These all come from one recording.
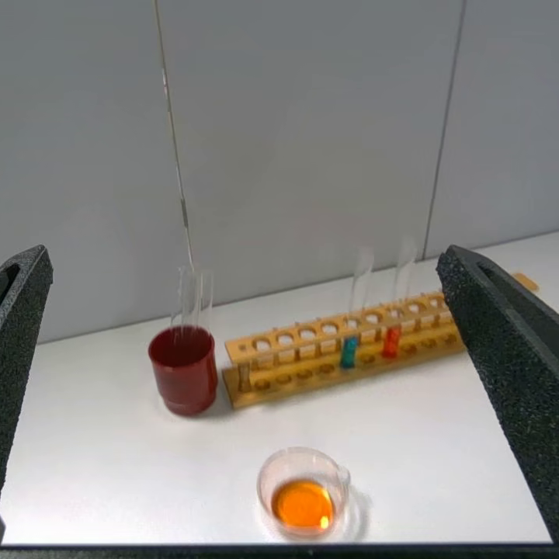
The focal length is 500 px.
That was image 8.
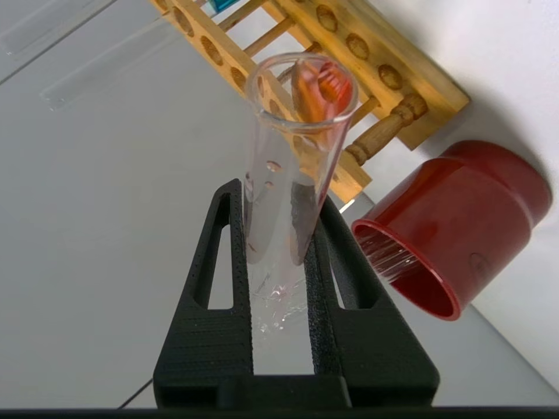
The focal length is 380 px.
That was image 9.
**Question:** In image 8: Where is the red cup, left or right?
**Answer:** left

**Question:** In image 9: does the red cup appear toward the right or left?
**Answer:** right

